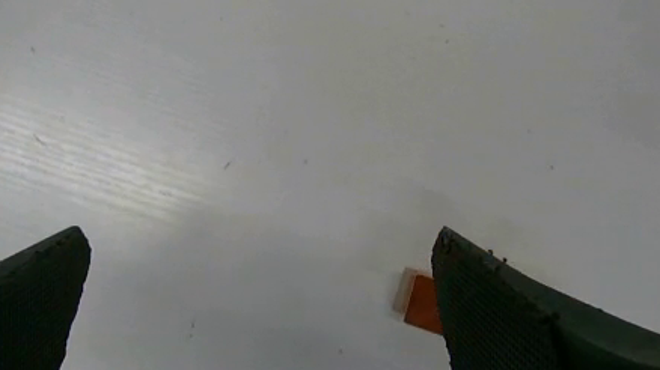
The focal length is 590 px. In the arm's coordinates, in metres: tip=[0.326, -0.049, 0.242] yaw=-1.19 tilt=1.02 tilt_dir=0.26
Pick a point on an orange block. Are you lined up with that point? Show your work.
Orange block: at (419, 301)
Spot straight below the gripper: (202, 242)
Offset right in the image ≈ 0.122 m
Offset up in the image ≈ -0.033 m
Image right, in the arm's axes = (cos(yaw), sin(yaw)) = (cos(-1.19), sin(-1.19)) = (0.372, -0.928)
Image up, in the arm's axes = (-sin(yaw), cos(yaw)) = (0.928, 0.372)
Move = offset right · image right + offset up · image up = 0.122 · (0.372, -0.928) + (-0.033) · (0.928, 0.372) = (0.015, -0.125) m
New position = tip + move = (0.326, -0.049) + (0.015, -0.125) = (0.341, -0.174) m
Distance to move = √(0.015² + (-0.125)²) = 0.126 m
Lined up (within 0.02 m)? 0.126 ≥ 0.02, so no
